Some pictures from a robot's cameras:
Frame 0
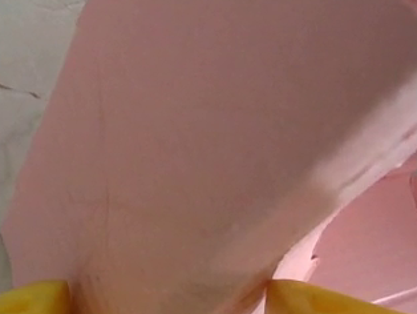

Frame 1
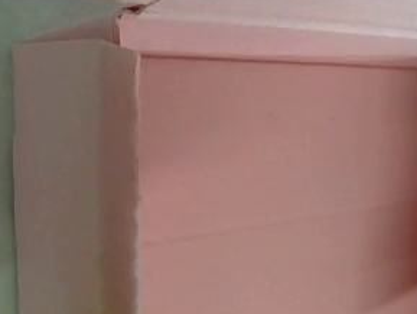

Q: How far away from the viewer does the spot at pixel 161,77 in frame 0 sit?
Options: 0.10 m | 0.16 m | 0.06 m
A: 0.06 m
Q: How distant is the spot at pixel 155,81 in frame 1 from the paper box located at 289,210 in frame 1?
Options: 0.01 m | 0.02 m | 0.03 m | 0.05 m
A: 0.05 m
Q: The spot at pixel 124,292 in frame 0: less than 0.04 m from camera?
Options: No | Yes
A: No
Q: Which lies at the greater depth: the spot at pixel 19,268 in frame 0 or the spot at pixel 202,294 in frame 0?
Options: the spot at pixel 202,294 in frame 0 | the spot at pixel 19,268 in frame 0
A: the spot at pixel 19,268 in frame 0
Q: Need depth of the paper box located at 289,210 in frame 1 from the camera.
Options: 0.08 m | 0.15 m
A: 0.15 m
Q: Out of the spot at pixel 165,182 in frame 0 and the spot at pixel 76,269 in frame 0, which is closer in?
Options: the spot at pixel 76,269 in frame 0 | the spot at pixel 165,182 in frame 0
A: the spot at pixel 165,182 in frame 0
